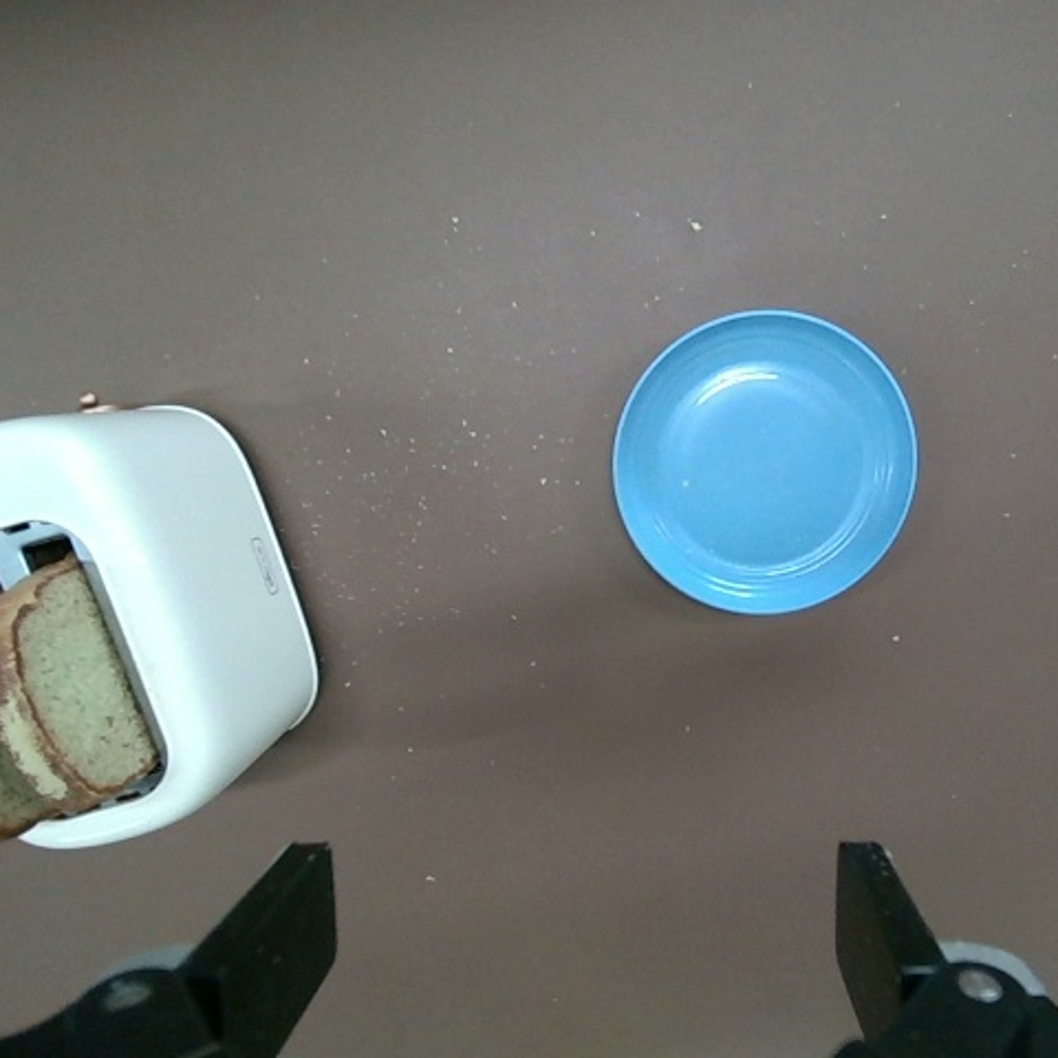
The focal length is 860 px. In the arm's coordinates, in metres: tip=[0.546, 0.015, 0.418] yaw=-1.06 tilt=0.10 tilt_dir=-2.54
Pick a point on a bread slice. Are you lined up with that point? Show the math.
Bread slice: at (45, 662)
Where the gripper would land: (619, 517)
Offset right in the picture ≈ -0.252 m
Offset up in the picture ≈ -0.026 m
Picture right, in the arm's axes = (cos(yaw), sin(yaw)) = (cos(-1.06), sin(-1.06)) = (0.489, -0.872)
Picture up, in the arm's axes = (-sin(yaw), cos(yaw)) = (0.872, 0.489)
Move = offset right × picture right + offset up × picture up = -0.252 × (0.489, -0.872) + (-0.026) × (0.872, 0.489) = (-0.146, 0.207) m
Goal = tip + move = (0.546, 0.015) + (-0.146, 0.207) = (0.400, 0.222) m
Length of the move = √((-0.146)² + 0.207²) = 0.253 m
Lined up (within 0.02 m)? 0.253 ≥ 0.02, so no
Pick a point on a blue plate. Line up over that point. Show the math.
Blue plate: at (763, 439)
Where the gripper would land: (619, 517)
Offset right in the picture ≈ 0.096 m
Offset up in the picture ≈ 0.048 m
Picture right, in the arm's axes = (cos(yaw), sin(yaw)) = (cos(-1.06), sin(-1.06)) = (0.489, -0.872)
Picture up, in the arm's axes = (-sin(yaw), cos(yaw)) = (0.872, 0.489)
Move = offset right × picture right + offset up × picture up = 0.096 × (0.489, -0.872) + 0.048 × (0.872, 0.489) = (0.089, -0.060) m
Goal = tip + move = (0.546, 0.015) + (0.089, -0.060) = (0.635, -0.045) m
Length of the move = √(0.089² + (-0.060)²) = 0.107 m
Lined up already (within 0.02 m)? 0.107 ≥ 0.02, so no
